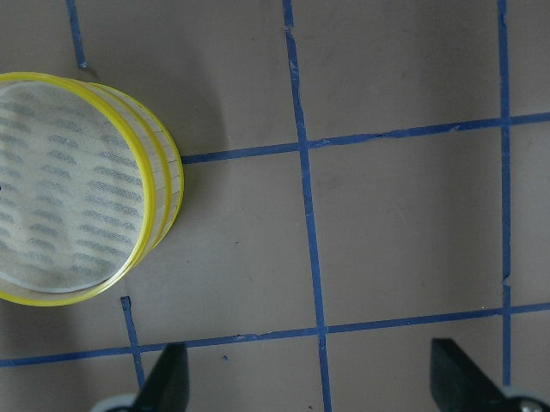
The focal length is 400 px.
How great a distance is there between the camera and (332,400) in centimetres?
53.7

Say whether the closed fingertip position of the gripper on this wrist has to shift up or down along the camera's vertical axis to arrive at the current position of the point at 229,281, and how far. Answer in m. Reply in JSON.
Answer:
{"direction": "down", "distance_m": 0.039}

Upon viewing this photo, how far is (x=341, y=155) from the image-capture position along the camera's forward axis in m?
0.48

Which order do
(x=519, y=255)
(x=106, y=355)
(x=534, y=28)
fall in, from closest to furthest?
1. (x=534, y=28)
2. (x=519, y=255)
3. (x=106, y=355)

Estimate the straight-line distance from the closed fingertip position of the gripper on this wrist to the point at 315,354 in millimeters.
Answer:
391

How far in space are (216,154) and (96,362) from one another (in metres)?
0.32

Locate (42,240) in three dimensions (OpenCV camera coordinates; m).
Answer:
(-0.242, 0.036, 0.412)

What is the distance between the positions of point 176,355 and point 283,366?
0.43 m

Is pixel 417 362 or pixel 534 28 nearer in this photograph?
pixel 534 28

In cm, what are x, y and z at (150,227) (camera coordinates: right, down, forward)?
(-12.1, 2.0, 38.5)

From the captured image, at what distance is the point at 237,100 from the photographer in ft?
1.53

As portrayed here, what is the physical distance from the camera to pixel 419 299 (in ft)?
1.67

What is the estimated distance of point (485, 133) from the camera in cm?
46.9

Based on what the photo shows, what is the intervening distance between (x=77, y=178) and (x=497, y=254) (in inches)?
19.34

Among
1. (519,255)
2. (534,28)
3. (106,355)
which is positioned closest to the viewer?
(534,28)

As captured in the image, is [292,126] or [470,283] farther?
[470,283]

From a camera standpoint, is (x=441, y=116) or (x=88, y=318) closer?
(x=441, y=116)

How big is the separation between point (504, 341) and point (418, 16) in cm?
41.8

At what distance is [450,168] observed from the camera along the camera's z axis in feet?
1.56

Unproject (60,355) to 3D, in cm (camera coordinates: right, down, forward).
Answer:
(-28.8, 20.0, 53.1)

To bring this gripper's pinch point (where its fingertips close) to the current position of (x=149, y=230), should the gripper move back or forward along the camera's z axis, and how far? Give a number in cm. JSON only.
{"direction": "forward", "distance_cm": 22.5}

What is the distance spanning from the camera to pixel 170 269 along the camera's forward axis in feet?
1.66

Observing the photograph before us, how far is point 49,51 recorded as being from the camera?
1.511 feet

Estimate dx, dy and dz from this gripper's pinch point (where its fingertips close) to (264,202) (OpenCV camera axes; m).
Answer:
(-0.027, -0.061, 0.329)

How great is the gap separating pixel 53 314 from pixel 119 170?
0.837ft

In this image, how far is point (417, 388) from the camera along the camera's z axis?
20.93 inches

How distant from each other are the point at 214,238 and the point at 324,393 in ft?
0.84
